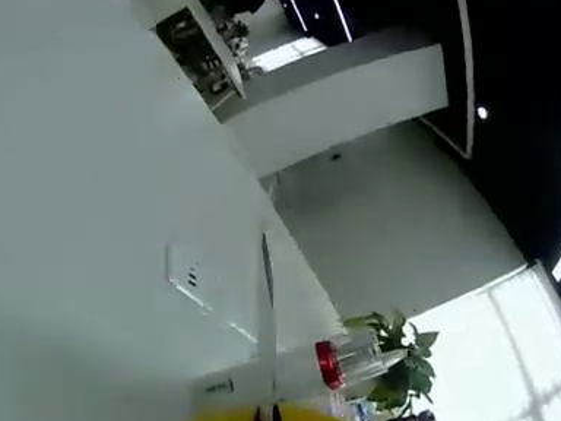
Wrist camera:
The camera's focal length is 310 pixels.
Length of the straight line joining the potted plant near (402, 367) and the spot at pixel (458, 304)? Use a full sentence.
The segment joining the potted plant near (402, 367) and the spot at pixel (458, 304) has a length of 1.75 meters.

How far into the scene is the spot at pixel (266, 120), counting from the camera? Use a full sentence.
The picture puts the spot at pixel (266, 120) at a depth of 2.53 meters.

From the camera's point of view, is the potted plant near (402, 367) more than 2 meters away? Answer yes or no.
no

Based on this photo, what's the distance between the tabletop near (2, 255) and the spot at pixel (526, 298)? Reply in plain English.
Straight-line distance, the tabletop near (2, 255) to the spot at pixel (526, 298): 2.99 meters.

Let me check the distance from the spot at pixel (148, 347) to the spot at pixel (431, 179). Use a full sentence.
The straight-line distance between the spot at pixel (148, 347) and the spot at pixel (431, 179) is 3.27 meters.

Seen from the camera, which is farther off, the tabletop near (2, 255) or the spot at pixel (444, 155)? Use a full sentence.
Of the tabletop near (2, 255) and the spot at pixel (444, 155), the one sitting further away is the spot at pixel (444, 155).

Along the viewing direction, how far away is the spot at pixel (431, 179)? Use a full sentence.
The distance between the lens and the spot at pixel (431, 179) is 2.97 meters.

